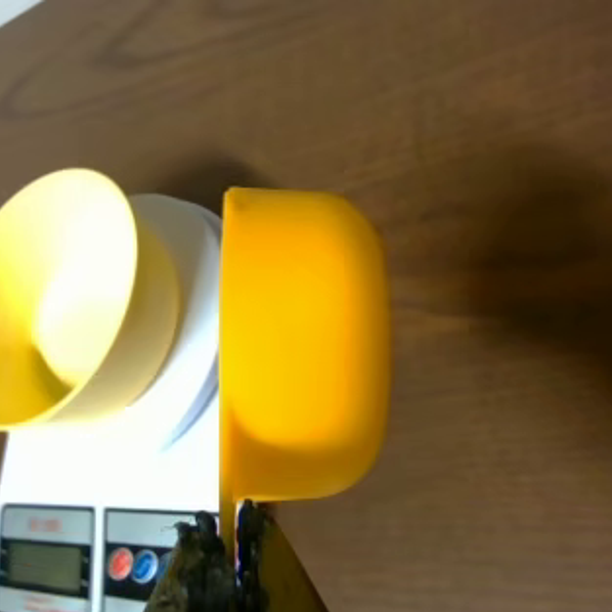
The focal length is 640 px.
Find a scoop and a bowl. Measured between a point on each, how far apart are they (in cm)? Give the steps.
Scoop: pixel (307, 343), depth ≈ 9.8 cm
Bowl: pixel (53, 294), depth ≈ 32.2 cm
Gap across the image ≈ 9.9 cm
Depth gap = 32.2 - 9.8 = 22.4 cm
Distance = √(gap across the image² + depth gap²) = √(9.9² + 22.4²) = 24.5 cm
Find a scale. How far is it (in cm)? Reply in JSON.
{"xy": [83, 558], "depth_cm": 29.6}
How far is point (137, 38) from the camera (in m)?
0.44
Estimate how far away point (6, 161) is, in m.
0.49
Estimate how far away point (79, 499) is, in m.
0.30
